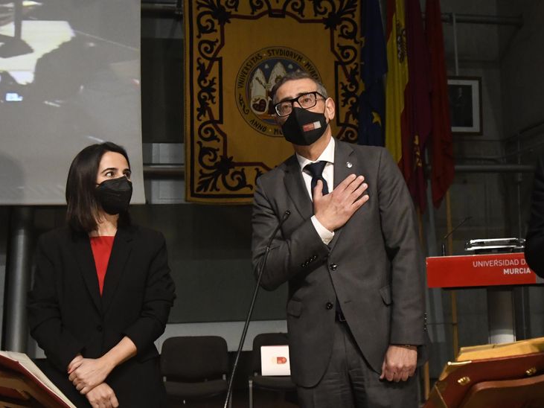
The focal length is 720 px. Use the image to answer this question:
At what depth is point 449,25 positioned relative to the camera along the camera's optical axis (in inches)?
298

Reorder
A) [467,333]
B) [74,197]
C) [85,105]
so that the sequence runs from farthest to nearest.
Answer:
1. [467,333]
2. [85,105]
3. [74,197]

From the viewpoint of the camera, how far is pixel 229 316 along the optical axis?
6579 mm

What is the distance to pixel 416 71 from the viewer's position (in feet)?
20.3

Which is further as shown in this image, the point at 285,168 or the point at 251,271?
the point at 251,271

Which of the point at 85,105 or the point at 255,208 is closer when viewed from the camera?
the point at 255,208

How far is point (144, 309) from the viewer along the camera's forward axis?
95.7 inches

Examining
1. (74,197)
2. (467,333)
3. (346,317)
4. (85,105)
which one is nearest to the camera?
(346,317)

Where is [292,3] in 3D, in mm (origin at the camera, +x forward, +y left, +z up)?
(6314, -177, 1759)

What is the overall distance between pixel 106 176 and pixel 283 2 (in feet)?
13.9

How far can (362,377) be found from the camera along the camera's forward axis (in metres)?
2.02

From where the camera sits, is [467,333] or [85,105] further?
[467,333]

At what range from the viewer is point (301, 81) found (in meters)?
2.32

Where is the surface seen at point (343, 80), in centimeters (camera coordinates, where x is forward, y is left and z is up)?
(626, -62, 107)

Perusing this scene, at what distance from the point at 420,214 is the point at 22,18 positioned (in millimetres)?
3660

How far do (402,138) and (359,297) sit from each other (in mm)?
4170

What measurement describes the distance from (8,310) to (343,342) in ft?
15.0

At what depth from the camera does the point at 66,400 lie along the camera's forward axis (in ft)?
6.04

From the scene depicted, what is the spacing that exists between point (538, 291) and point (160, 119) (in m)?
4.14

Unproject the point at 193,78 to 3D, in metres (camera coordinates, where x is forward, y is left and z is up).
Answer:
(6.06, 0.66, 1.05)

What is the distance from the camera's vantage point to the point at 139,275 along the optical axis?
2417mm

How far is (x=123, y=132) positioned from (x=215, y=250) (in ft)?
4.97

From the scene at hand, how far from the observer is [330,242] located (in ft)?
7.01
